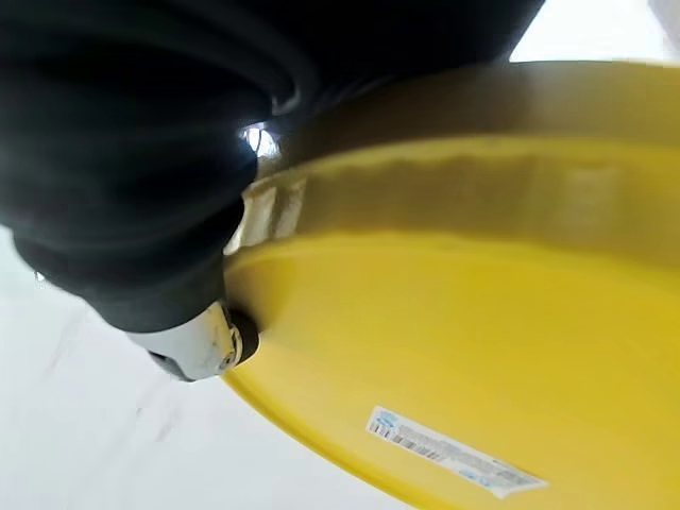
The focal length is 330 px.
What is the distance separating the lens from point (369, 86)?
0.074m

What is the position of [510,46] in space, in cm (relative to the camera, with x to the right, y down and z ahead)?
(3.6, -4.3, 6.5)

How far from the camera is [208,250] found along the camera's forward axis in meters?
0.064

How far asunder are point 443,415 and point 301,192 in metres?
0.117

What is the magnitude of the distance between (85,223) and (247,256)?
0.112 ft

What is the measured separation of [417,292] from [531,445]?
0.099 metres

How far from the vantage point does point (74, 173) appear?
4.6 centimetres

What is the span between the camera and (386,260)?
0.085m

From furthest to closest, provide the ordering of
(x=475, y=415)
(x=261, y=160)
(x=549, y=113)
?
1. (x=475, y=415)
2. (x=261, y=160)
3. (x=549, y=113)

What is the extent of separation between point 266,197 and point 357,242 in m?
0.026

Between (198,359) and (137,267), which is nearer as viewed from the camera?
(137,267)

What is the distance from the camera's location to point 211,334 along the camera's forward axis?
0.286 feet

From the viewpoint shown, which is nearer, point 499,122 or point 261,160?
point 499,122

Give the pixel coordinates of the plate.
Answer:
(466, 352)

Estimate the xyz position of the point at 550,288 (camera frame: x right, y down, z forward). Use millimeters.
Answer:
(58, 4, 87)

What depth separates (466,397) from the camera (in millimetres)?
128

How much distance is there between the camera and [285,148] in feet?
0.261

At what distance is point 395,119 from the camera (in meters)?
0.065
